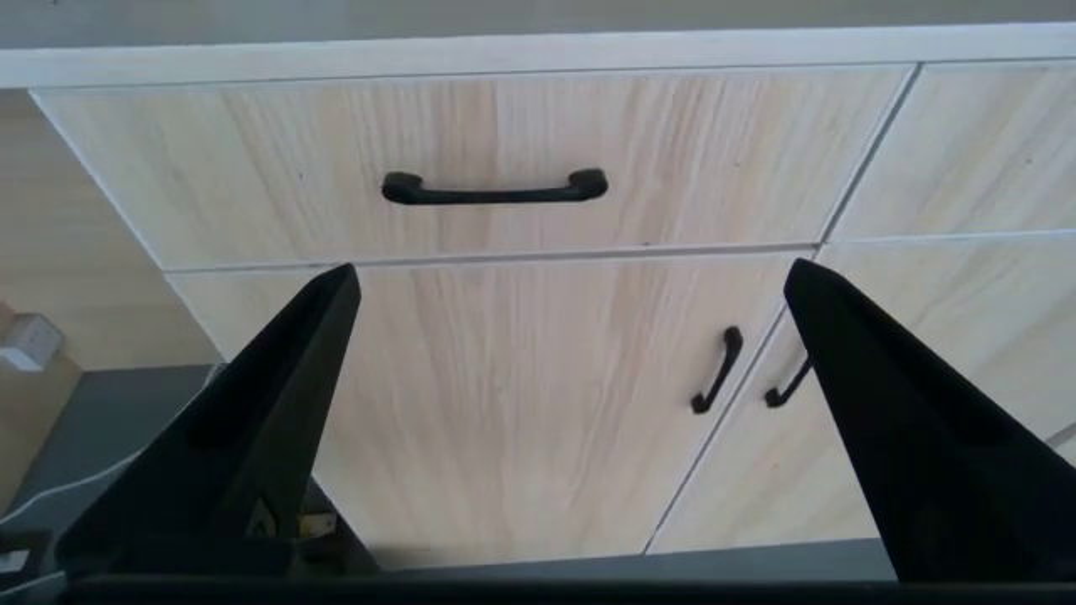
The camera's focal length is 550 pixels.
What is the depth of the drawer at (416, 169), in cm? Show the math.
Actual span: about 47.9 cm
Edge pixels: (99, 180), (862, 154)
Span in pixels = sqrt((862 - 99)^2 + (180 - 154)^2) = 763 px
Depth = focal length * actual span / span in pixels = 550 * 47.9 / 763 = 34.5 cm
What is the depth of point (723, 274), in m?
0.444
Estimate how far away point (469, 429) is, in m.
0.588
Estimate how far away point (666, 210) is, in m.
0.392
